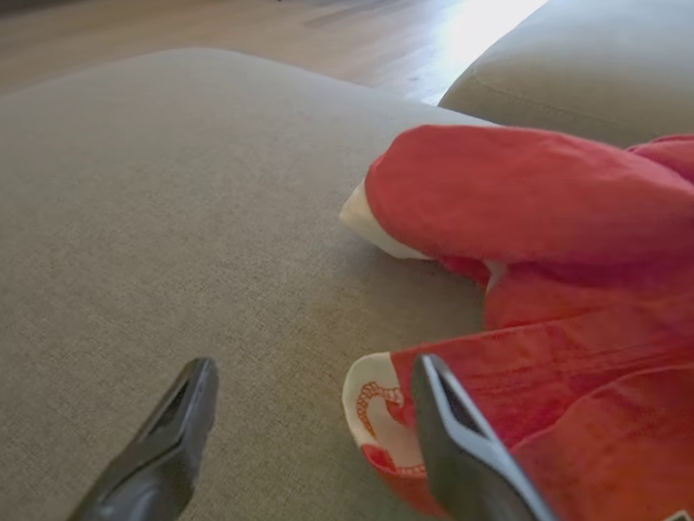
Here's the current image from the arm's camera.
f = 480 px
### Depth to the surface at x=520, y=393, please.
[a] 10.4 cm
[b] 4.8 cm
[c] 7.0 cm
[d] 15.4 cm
[d] 15.4 cm

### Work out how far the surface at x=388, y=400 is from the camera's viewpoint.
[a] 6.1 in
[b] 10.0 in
[a] 6.1 in

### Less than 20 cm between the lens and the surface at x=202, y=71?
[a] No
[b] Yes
[a] No

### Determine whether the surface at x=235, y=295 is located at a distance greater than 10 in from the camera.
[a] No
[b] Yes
[a] No

